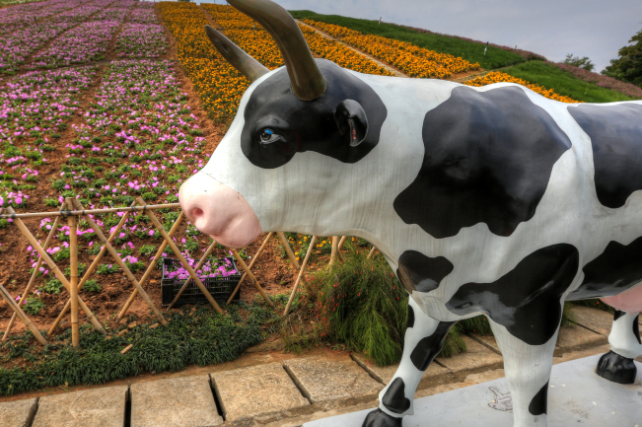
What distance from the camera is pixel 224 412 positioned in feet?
9.83

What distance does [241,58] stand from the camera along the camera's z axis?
1.58 m

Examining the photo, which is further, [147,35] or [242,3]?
[147,35]

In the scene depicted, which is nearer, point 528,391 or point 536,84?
point 528,391

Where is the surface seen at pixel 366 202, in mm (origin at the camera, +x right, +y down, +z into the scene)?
(155, -41, 1574)

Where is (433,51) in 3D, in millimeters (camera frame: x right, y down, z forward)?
(4967, -7237, 19810)

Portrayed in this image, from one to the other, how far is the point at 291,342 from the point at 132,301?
5.07ft

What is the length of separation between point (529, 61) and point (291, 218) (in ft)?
80.7

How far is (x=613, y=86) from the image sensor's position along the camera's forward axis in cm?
2073

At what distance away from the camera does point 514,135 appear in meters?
1.61

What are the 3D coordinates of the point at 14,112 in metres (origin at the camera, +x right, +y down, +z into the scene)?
(-6.50, -2.14, 9.11)

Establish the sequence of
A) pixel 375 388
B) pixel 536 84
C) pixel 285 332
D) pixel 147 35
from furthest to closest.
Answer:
pixel 147 35 > pixel 536 84 > pixel 285 332 > pixel 375 388

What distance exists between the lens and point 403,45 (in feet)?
68.7

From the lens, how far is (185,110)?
10.1 m

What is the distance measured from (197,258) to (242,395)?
90.9 inches

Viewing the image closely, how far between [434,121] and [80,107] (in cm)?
1034

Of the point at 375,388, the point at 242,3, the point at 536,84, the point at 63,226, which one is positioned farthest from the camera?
the point at 536,84

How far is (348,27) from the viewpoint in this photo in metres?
27.9

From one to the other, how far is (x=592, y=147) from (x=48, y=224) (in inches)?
224

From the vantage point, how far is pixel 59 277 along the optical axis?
355 centimetres

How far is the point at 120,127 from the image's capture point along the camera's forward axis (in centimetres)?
874

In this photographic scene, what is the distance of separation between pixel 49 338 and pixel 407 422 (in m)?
2.96

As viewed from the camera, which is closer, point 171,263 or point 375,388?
point 375,388
